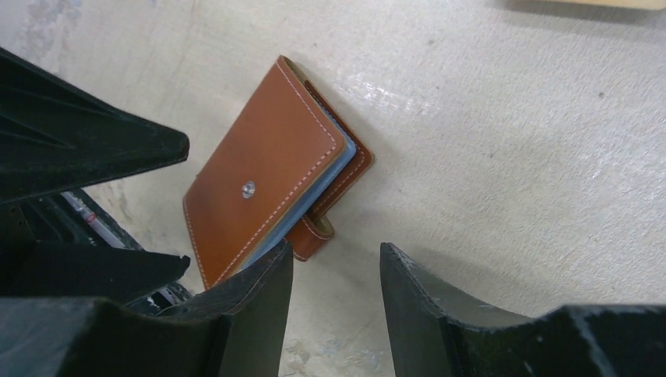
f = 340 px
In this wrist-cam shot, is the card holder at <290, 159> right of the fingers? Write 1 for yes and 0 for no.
0
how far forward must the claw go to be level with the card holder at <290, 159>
2.9 centimetres ahead.
